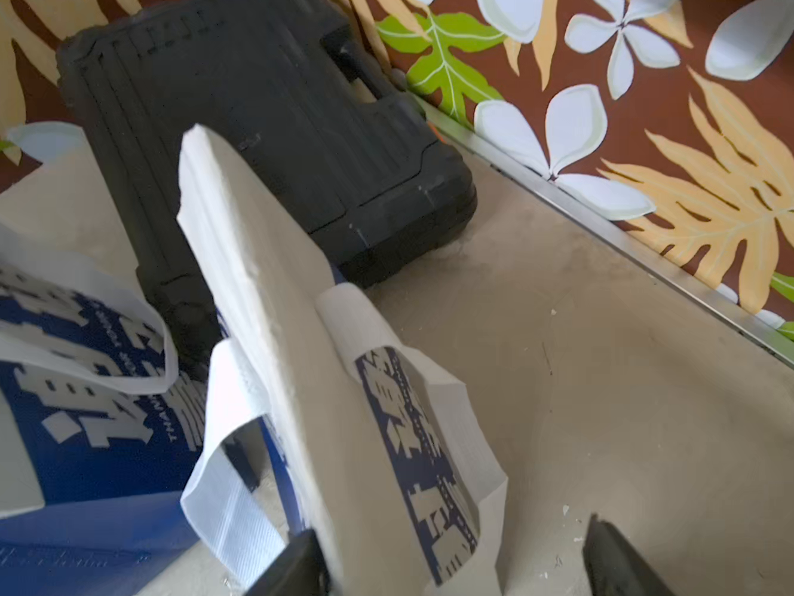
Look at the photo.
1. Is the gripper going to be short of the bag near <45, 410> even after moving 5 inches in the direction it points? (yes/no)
No.
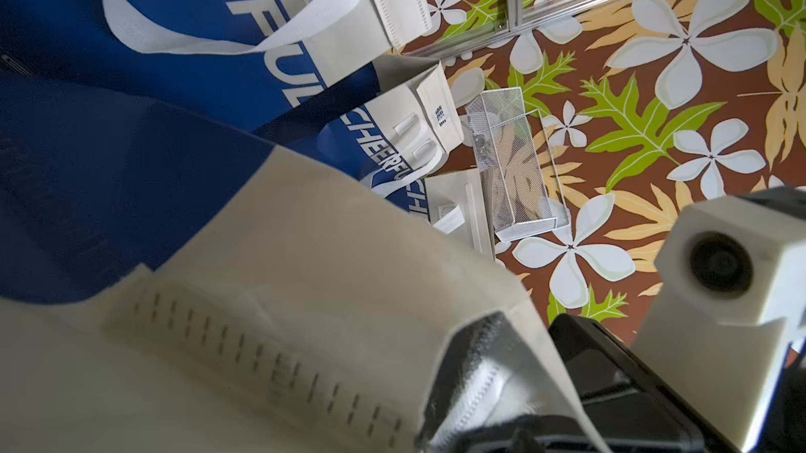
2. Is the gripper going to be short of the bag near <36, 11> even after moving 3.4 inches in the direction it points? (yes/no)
Yes.
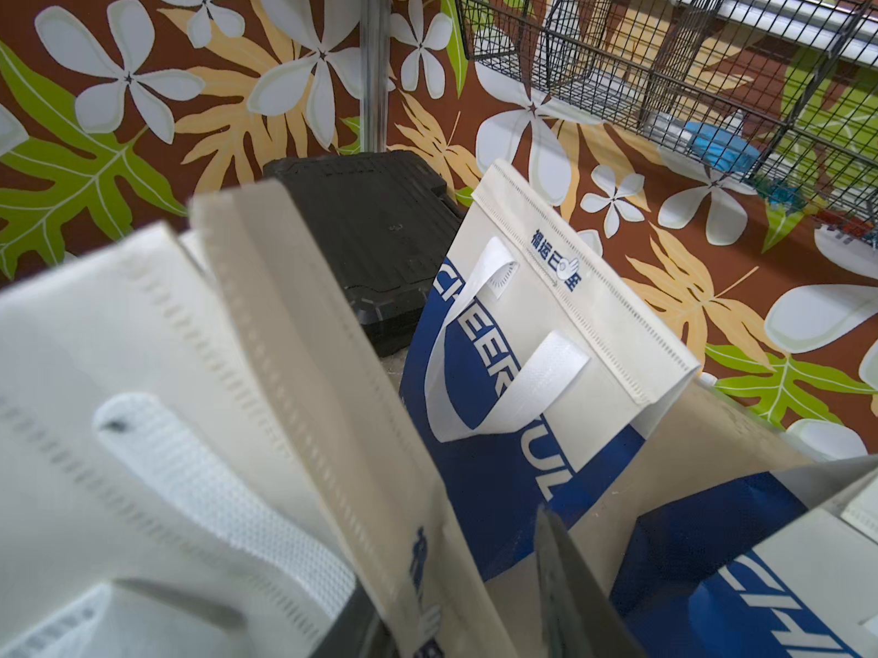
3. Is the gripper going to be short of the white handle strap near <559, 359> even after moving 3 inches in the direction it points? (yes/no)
Yes.
